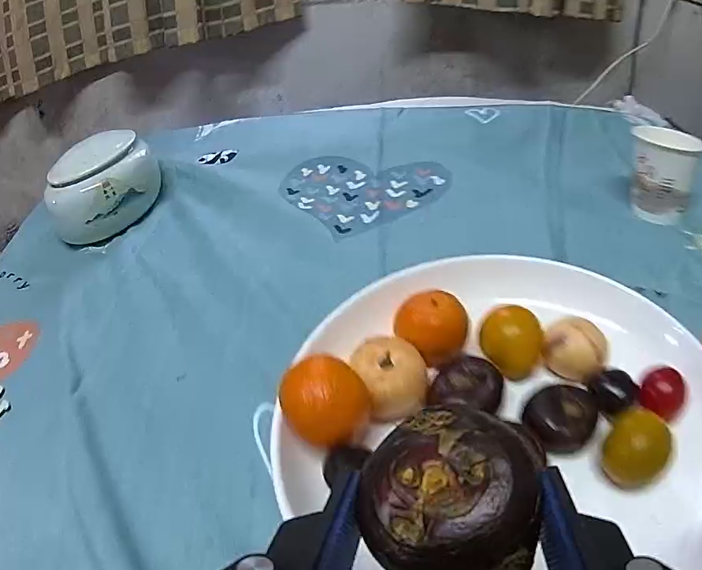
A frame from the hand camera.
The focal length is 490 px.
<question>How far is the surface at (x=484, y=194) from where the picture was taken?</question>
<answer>About 441 mm from the camera.</answer>
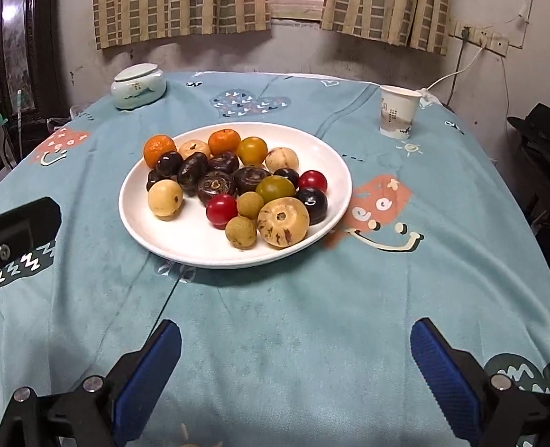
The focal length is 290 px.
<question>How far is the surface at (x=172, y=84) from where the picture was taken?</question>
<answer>About 639 mm from the camera.</answer>
